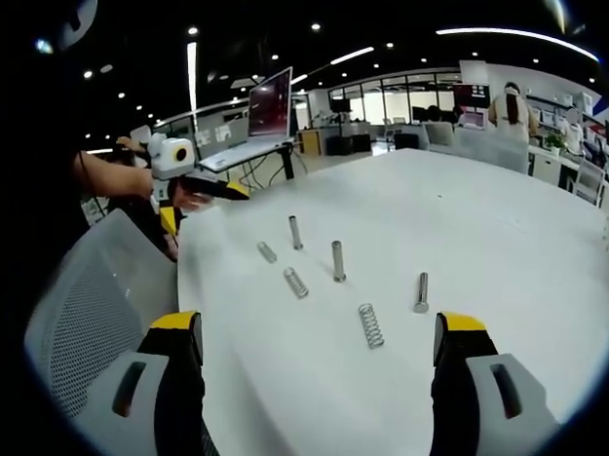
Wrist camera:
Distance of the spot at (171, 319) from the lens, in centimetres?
8.5 cm.
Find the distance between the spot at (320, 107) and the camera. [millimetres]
About 5521 mm.
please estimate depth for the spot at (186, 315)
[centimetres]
Its depth is about 9.1 cm.
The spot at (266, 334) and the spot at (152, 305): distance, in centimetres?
Best guess: 18.2 cm.
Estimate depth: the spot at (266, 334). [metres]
I'd estimate 0.207 m.
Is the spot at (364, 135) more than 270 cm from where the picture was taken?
Yes.
